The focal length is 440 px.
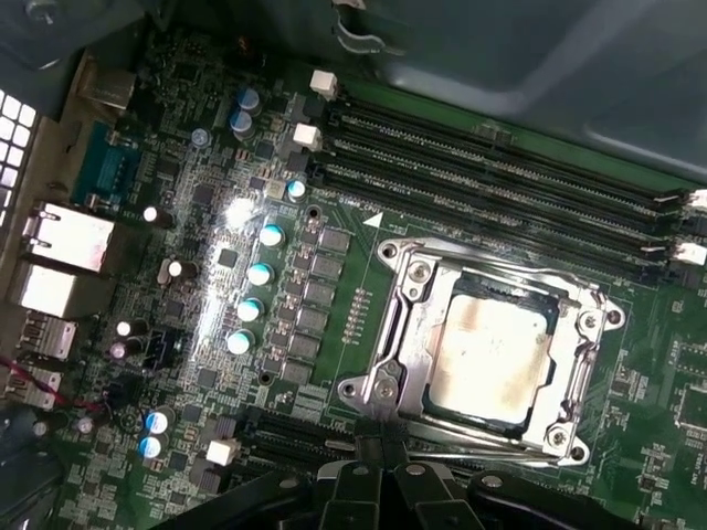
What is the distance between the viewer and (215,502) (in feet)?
0.304

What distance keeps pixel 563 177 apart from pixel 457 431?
0.109 metres

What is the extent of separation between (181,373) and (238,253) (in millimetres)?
51

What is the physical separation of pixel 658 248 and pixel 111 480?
231 millimetres

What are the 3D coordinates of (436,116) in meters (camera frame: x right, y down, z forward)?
(0.033, -0.061, 0.174)

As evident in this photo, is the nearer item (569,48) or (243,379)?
(569,48)

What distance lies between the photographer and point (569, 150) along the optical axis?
176mm

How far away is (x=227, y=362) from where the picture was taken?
0.555ft

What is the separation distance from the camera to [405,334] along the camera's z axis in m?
0.166

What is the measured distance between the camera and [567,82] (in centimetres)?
14.3

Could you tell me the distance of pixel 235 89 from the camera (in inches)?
6.77

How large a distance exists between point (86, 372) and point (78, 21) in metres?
0.121

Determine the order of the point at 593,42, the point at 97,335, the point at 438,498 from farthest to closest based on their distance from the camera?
the point at 97,335, the point at 593,42, the point at 438,498

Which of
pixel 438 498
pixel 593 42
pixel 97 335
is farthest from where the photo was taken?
pixel 97 335

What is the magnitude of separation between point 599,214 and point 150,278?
18.0 centimetres

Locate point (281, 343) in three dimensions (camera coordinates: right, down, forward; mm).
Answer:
(-28, 28, 169)

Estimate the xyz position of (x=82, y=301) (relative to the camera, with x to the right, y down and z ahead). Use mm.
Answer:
(-92, 11, 147)

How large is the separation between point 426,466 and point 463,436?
57 mm

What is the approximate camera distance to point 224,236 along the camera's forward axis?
17.0cm

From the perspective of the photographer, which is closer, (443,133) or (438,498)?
(438,498)

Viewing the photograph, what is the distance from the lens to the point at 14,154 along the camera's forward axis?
0.415 feet

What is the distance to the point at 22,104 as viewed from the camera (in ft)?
0.410
